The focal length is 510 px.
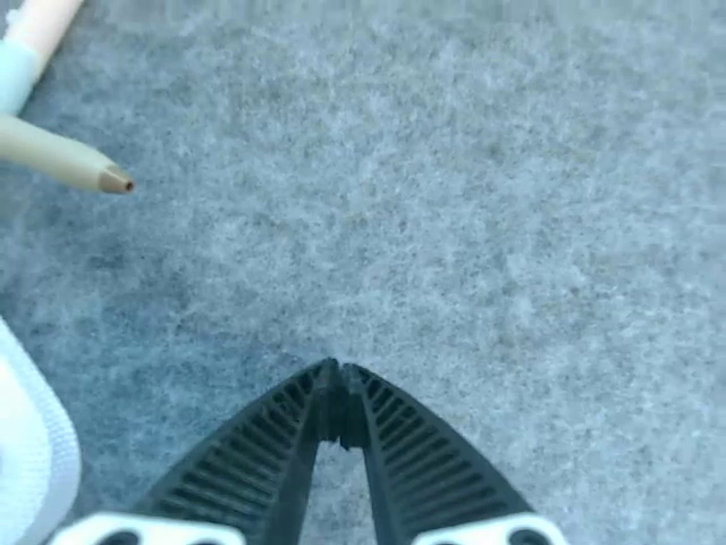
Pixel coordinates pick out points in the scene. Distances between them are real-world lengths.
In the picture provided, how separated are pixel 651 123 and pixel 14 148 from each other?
6.92 inches

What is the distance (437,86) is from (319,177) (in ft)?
0.15

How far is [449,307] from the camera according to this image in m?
0.14

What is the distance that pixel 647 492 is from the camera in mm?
137

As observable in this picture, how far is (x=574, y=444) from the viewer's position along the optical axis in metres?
0.14

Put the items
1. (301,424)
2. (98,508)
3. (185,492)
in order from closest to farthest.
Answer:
(185,492)
(301,424)
(98,508)

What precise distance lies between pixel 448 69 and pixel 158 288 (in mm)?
106

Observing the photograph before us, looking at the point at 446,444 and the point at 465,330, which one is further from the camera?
the point at 465,330

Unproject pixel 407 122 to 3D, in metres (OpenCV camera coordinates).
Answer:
(0.009, -0.044, 0.151)

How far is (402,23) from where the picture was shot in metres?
0.16

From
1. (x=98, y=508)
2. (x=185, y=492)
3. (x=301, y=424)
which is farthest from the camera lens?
(x=98, y=508)

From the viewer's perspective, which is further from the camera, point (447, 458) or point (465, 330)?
point (465, 330)

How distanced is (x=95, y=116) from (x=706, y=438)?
0.20 m

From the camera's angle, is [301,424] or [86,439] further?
[86,439]

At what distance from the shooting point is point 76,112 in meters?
0.15

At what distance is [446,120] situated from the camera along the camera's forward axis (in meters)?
0.15

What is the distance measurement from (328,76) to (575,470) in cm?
13.1

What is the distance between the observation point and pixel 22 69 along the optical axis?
147 millimetres

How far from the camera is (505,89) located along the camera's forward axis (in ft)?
0.51

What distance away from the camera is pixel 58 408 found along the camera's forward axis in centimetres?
11.3

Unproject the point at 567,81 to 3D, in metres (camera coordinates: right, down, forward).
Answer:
(0.058, -0.059, 0.157)

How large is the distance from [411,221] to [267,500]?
8.5 cm

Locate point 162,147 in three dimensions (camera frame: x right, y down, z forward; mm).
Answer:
(-62, -36, 148)
